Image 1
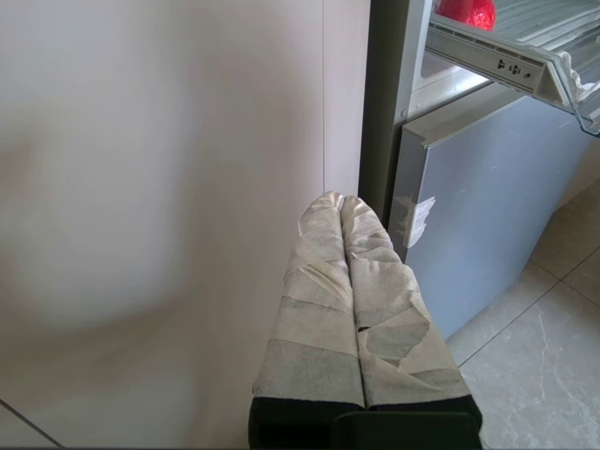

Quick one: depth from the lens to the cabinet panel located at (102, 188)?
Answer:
approximately 38.6 cm
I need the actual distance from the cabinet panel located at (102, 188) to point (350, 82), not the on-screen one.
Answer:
approximately 29.8 cm
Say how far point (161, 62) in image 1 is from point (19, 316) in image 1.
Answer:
approximately 27.8 cm
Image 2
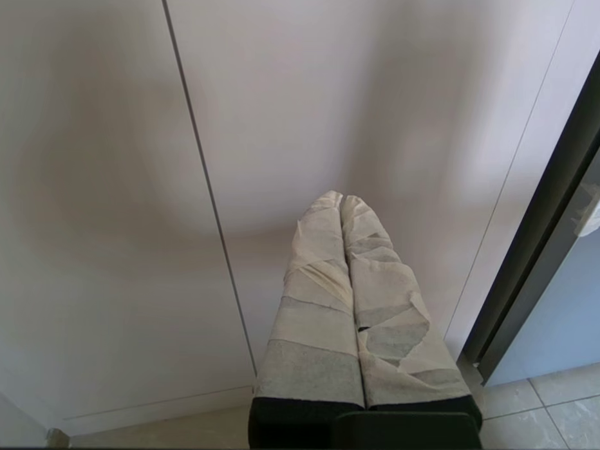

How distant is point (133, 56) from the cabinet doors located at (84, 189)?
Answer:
approximately 18.3 cm
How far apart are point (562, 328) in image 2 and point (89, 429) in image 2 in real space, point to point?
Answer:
approximately 106.7 cm
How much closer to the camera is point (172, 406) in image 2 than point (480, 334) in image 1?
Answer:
23.6 cm
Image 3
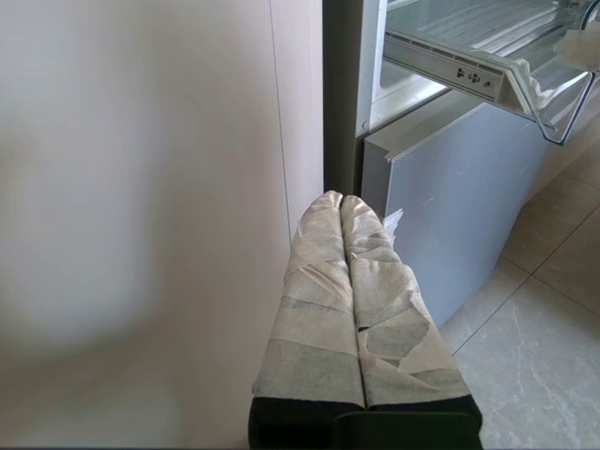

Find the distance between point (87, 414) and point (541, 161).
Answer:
approximately 101.2 cm
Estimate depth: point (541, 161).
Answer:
approximately 97.8 cm
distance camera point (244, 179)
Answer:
approximately 47.7 cm
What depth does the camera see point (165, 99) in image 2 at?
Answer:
approximately 46.3 cm
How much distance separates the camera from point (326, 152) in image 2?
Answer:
approximately 55.5 cm
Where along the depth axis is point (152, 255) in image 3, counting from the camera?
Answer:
approximately 44.3 cm
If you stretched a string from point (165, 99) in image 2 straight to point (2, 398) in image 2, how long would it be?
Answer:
approximately 67.0 cm
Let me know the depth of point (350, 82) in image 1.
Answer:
approximately 50.3 cm
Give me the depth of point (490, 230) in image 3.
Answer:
approximately 98.0 cm
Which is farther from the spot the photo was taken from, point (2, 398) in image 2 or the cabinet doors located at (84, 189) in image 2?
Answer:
point (2, 398) in image 2
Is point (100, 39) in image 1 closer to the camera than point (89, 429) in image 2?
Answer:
yes
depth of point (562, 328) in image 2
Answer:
approximately 90.1 cm
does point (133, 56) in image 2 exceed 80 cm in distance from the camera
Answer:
no
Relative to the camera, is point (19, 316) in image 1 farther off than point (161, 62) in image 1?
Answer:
yes
